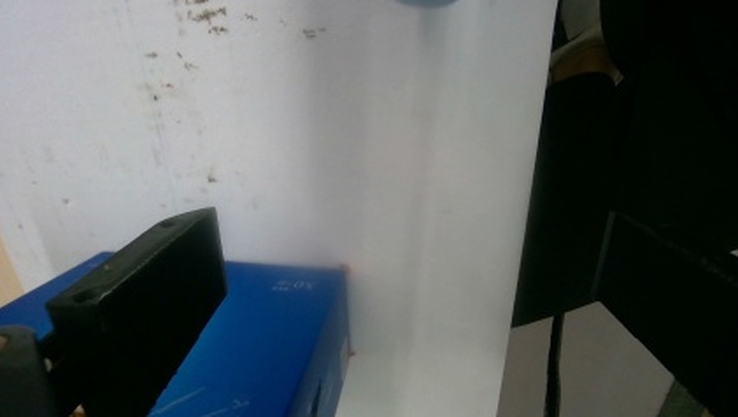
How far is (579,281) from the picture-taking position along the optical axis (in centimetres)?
40.9

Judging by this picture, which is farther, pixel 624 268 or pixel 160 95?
pixel 160 95

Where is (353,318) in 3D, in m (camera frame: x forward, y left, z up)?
(0.352, 0.015, -0.101)

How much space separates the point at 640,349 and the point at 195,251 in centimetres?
126.9

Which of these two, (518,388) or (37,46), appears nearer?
(37,46)

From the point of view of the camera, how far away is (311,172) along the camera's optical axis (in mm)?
305

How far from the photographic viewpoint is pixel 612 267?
8.9cm

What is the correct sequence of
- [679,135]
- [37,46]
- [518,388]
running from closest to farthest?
1. [37,46]
2. [679,135]
3. [518,388]

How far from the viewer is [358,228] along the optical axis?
0.317m

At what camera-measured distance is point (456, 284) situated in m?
0.323

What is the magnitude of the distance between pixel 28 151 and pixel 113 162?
3.23 inches

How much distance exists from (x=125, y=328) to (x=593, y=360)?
1255 millimetres

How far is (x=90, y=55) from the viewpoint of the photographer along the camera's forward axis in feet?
0.970

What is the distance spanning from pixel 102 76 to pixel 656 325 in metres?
0.374

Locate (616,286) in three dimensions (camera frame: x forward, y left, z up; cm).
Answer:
(8.8, -5.8, -1.8)

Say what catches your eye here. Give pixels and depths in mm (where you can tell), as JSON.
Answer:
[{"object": "blue box", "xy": [262, 340], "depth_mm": 251}, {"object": "bottle", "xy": [428, 0]}, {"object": "stained mat", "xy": [349, 130], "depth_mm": 288}]

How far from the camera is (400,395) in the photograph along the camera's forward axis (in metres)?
0.380

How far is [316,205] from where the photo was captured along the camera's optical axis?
0.315m
